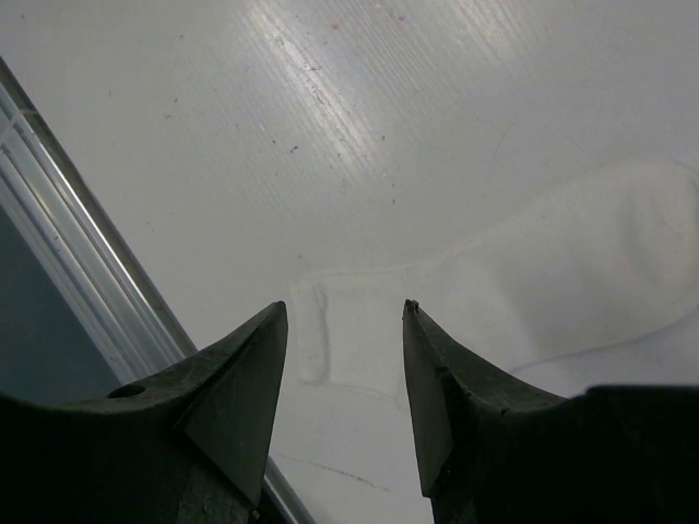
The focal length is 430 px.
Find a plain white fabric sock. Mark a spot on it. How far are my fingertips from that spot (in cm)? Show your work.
Where the fingertips would meet: at (342, 313), depth ≈ 14.9 cm
Plain white fabric sock: at (591, 268), depth ≈ 24.2 cm
Forward = object depth − fingertip depth = 24.2 − 14.9 = 9.3 cm
Right of the fingertips ≈ 13.8 cm
Down from the fingertips ≈ -1.4 cm
Straight-line distance = √(forward² + right² + down²) = √(9.3² + 13.8² + (-1.4)²) = 16.7 cm
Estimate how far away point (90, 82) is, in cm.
33.8
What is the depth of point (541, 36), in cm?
22.4
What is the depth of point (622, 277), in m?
0.237
